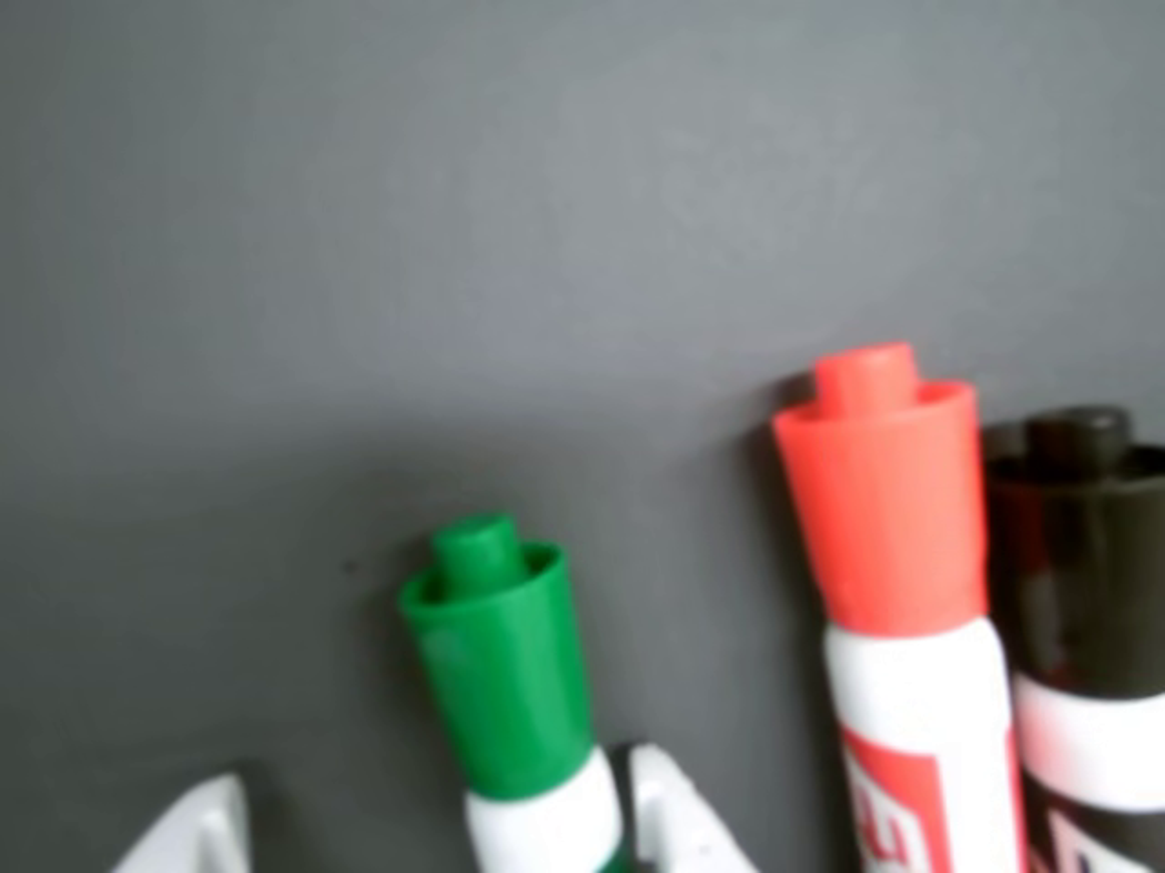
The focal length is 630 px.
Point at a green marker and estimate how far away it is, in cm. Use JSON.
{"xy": [486, 610], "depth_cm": 6.9}
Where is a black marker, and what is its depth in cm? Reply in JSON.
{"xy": [1078, 501], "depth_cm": 6.7}
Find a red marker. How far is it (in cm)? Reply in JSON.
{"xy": [880, 453], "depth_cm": 6.7}
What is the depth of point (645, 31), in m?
0.08
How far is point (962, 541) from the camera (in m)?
0.07
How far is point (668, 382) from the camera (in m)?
0.08
